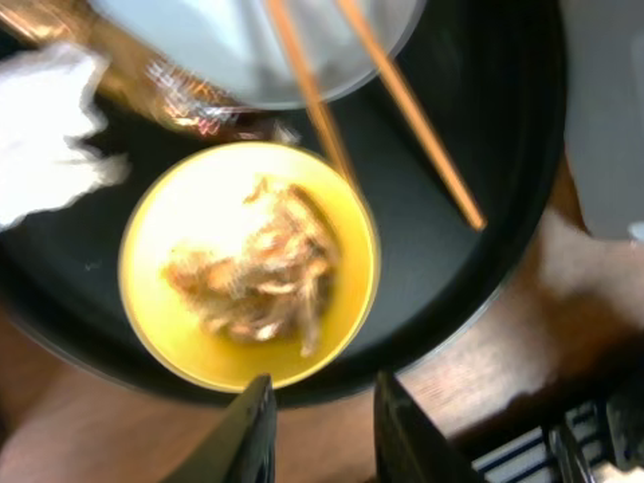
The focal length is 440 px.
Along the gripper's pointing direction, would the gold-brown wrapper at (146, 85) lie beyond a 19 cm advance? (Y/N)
N
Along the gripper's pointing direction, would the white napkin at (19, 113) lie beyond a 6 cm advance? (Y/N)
Y
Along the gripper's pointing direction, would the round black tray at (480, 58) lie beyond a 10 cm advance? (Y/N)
Y
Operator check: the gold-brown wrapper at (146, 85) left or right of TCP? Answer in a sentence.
Relative to the end effector, the gold-brown wrapper at (146, 85) falls on the left.
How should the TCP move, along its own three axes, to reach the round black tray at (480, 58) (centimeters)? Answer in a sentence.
In the gripper frame, the offset from the fingertips to the round black tray at (480, 58) is 10.0 cm right, 5.6 cm up and 23.6 cm forward.
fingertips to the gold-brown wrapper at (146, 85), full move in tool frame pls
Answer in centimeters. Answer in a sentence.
In the end effector's frame, the offset from the fingertips to the gold-brown wrapper at (146, 85) is 8.3 cm left, 4.9 cm up and 14.1 cm forward.
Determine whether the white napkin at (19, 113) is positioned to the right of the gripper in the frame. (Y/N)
N
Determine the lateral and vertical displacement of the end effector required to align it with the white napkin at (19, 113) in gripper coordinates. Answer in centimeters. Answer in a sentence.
The alignment correction needed for the white napkin at (19, 113) in the gripper's own frame is 13.5 cm left and 4.0 cm up.
